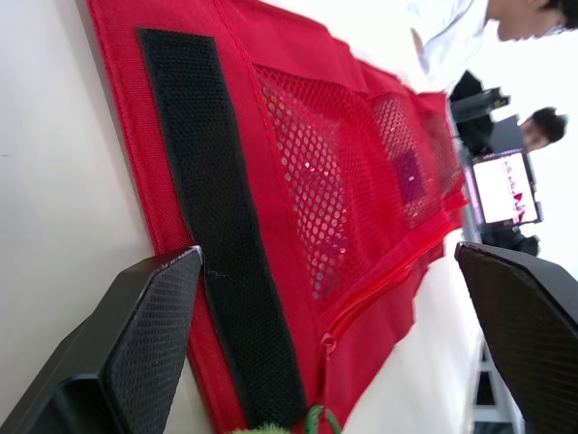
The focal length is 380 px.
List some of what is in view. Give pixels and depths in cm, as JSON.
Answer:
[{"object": "black strip", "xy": [211, 238], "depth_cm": 10.7}]

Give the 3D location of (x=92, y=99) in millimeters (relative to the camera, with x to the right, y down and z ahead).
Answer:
(-49, -29, 95)

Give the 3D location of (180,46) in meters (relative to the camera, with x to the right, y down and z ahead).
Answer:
(-0.031, -0.049, 0.110)

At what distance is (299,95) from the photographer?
16.0 centimetres

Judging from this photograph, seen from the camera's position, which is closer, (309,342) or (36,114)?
(36,114)

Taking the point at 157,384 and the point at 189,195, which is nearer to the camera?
the point at 157,384

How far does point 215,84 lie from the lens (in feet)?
0.38

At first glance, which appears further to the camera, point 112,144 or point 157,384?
point 112,144

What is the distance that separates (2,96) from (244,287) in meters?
0.07

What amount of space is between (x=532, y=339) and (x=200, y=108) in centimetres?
9.9

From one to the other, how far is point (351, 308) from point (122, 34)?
124 millimetres

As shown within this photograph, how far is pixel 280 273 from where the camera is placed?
4.85 inches

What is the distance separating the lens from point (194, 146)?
0.11 m

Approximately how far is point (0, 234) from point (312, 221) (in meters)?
0.10

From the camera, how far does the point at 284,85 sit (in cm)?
15.2

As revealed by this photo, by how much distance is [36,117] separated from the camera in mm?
84

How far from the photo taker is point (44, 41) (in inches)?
3.48

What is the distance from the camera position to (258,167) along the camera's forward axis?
0.12 m
